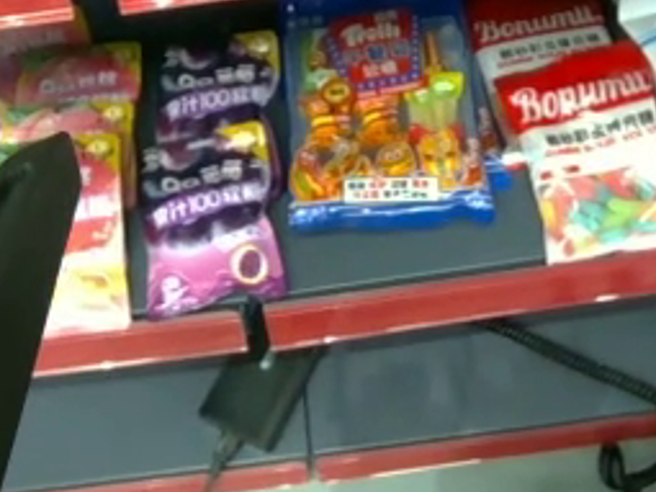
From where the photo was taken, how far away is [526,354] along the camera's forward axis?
1053 mm

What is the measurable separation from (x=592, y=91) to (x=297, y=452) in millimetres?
578

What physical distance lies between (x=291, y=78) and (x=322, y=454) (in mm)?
511

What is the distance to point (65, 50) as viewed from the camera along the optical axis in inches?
29.88

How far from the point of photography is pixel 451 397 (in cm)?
104.5

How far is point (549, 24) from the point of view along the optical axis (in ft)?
2.35

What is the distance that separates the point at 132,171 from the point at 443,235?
26.6 cm

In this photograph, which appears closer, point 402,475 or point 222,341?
point 222,341

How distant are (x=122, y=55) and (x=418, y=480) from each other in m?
0.70

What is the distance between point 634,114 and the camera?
67.1 cm

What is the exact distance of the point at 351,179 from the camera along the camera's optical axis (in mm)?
669

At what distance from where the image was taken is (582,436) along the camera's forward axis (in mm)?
1054

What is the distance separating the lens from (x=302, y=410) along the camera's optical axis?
41.29 inches

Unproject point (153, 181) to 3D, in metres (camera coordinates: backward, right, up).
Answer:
(-0.708, -0.146, 0.054)

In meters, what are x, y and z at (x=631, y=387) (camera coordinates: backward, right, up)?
(-1.026, 0.371, -0.172)

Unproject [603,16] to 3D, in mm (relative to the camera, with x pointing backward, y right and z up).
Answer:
(-711, 238, 198)

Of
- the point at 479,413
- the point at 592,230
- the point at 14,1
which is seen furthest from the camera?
the point at 479,413

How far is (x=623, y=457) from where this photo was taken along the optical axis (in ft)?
3.53

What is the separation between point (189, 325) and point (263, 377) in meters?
0.35

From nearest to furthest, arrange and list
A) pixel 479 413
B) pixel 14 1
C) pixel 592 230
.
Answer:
1. pixel 14 1
2. pixel 592 230
3. pixel 479 413

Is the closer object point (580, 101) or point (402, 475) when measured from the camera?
point (580, 101)

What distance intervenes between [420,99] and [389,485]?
25.04 inches

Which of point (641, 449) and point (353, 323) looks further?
point (641, 449)
